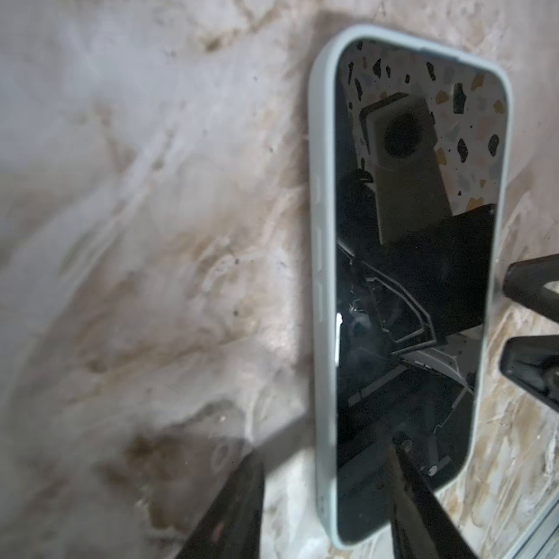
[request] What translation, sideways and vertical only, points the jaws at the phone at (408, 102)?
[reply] 2.4 cm to the right and 9.1 cm up to line up with the phone at (408, 102).
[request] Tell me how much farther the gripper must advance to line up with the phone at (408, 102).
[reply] Estimated 3.9 cm.
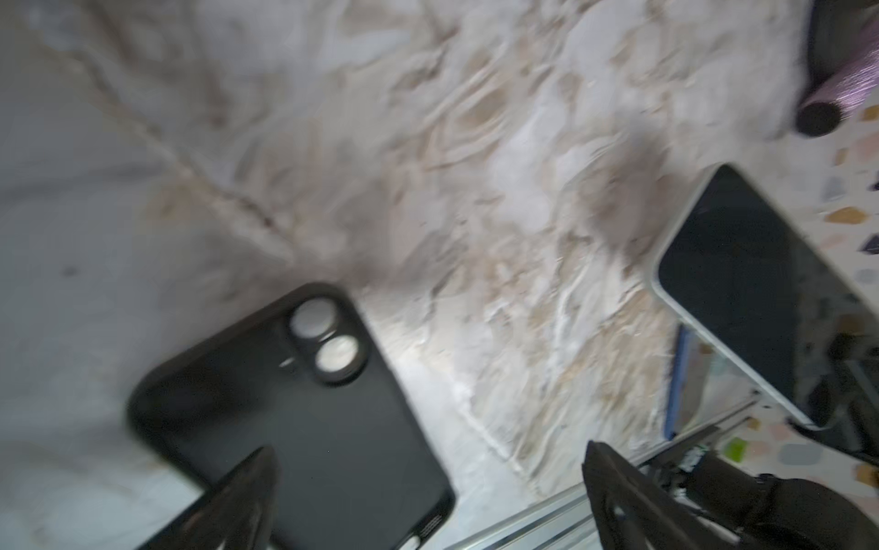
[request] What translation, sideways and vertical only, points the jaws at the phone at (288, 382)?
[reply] 5.4 cm to the left and 0.5 cm up to line up with the phone at (288, 382).
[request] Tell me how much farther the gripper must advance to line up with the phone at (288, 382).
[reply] Estimated 3.0 cm.
